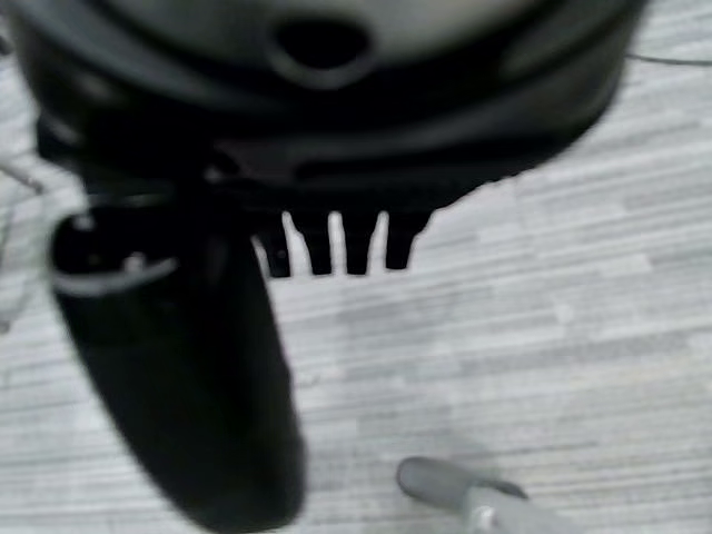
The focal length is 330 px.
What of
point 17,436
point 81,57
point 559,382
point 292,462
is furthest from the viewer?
point 17,436

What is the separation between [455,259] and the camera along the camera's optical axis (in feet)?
2.114

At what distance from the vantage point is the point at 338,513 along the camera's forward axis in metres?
0.564

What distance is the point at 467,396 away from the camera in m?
0.572

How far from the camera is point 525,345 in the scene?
0.577 meters

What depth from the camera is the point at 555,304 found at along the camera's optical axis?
1.929 ft

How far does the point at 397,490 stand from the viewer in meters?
0.554

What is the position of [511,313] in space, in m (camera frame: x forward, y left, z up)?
(0.597, -0.274, -0.061)

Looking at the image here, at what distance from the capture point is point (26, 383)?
0.830 m

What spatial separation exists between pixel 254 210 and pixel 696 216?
807 millimetres

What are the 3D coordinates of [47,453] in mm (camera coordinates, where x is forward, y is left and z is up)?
(746, 675, -384)

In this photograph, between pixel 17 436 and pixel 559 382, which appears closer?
pixel 559 382

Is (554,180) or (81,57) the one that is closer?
(81,57)

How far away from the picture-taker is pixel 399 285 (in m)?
0.649

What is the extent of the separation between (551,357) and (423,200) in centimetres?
60.7

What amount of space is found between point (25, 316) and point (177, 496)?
3.935ft

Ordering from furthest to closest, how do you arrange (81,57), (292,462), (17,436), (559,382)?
(17,436), (559,382), (292,462), (81,57)

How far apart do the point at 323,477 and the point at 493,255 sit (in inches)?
19.59

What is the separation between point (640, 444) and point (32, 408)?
1218 millimetres

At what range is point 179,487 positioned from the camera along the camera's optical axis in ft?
0.176

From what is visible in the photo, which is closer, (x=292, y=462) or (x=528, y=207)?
(x=292, y=462)

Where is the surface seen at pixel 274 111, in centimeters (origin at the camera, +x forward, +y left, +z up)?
(4.5, 1.1, 2.2)

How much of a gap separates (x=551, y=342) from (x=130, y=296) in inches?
25.48
